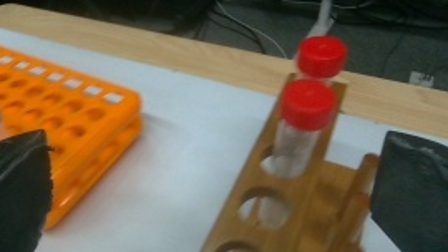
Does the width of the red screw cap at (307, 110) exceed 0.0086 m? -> yes
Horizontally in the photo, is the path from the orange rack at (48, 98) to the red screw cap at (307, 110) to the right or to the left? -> right
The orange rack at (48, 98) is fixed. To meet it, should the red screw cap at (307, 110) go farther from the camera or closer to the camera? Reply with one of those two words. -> farther
